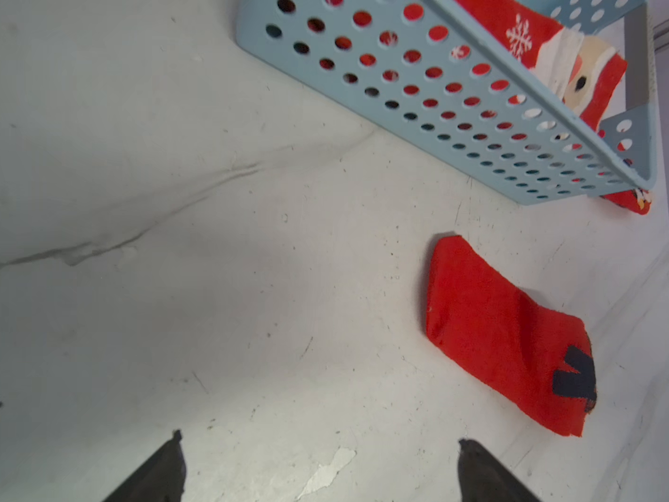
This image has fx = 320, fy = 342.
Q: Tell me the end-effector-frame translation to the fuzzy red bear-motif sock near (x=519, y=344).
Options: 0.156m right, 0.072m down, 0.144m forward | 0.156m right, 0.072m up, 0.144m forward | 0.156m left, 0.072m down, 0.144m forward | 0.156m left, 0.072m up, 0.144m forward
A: 0.156m right, 0.072m down, 0.144m forward
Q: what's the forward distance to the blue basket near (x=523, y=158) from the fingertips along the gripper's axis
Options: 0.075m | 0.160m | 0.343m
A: 0.160m
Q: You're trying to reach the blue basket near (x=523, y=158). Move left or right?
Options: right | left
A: right
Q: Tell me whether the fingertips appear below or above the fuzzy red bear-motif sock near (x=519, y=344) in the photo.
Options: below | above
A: below
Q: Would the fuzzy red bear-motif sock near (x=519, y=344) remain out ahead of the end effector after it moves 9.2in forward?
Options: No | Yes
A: No
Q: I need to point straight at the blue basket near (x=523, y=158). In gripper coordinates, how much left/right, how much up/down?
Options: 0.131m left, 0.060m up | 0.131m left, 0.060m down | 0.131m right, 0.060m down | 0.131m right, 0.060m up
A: 0.131m right, 0.060m up
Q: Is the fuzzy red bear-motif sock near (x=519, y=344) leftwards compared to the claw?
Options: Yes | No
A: No
